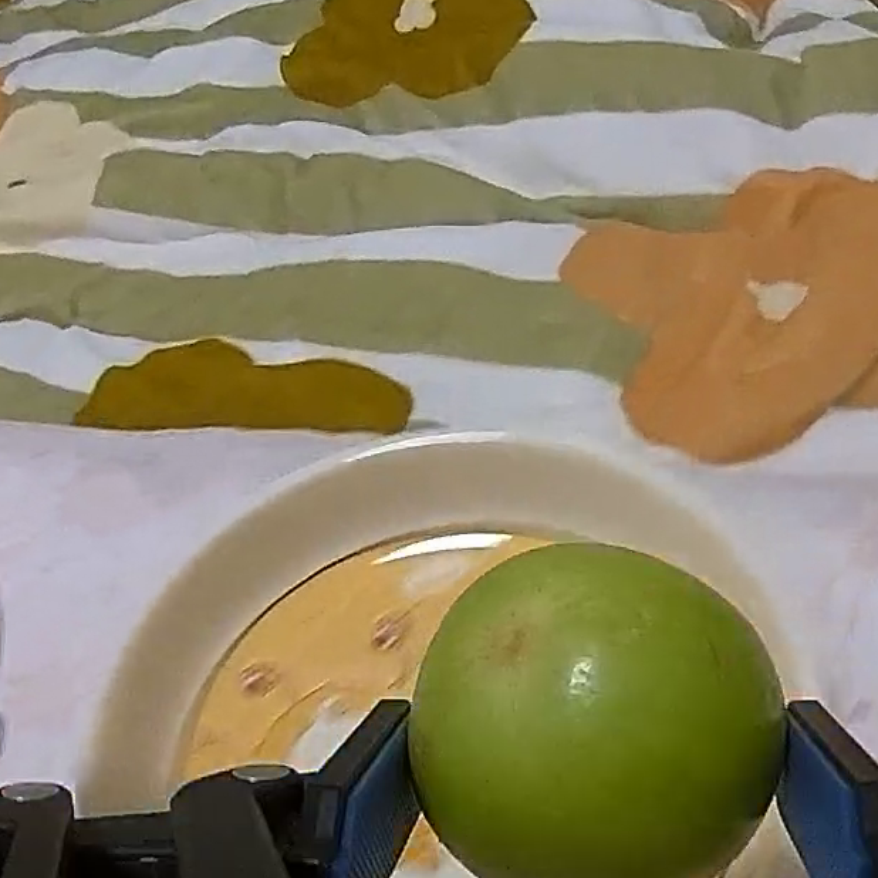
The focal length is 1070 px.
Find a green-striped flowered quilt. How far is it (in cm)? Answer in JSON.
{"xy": [577, 168], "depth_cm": 75.6}
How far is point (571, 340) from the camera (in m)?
0.650
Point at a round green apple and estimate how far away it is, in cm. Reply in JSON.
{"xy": [598, 729], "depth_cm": 11.3}
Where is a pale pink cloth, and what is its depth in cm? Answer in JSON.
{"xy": [80, 495], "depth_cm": 37.2}
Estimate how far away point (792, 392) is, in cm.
61.2
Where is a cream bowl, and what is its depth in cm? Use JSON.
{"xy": [236, 566], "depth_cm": 31.3}
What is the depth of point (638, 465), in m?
0.307
